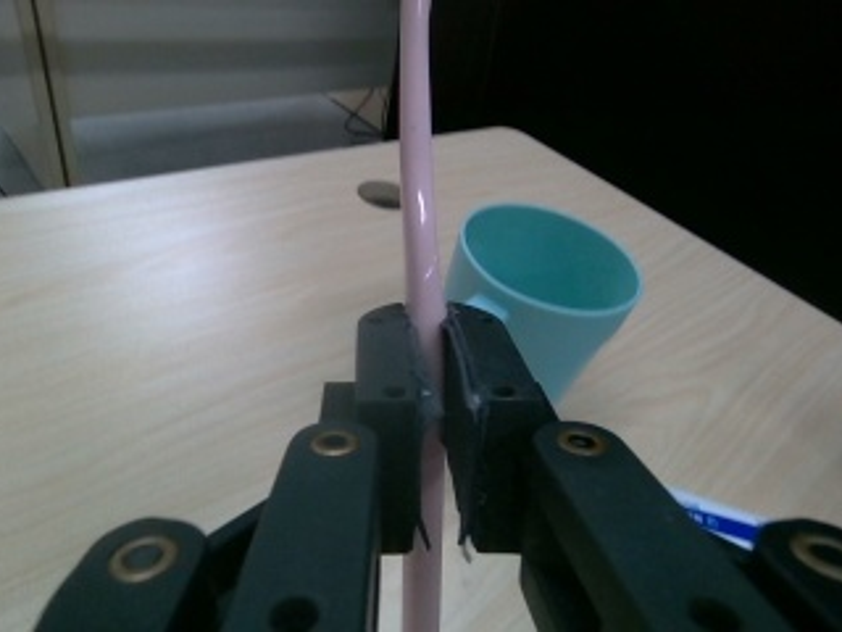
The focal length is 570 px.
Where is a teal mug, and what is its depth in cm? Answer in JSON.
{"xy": [540, 269], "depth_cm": 30.9}
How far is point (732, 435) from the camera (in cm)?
33.8
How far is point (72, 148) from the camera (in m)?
1.358
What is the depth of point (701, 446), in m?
0.327
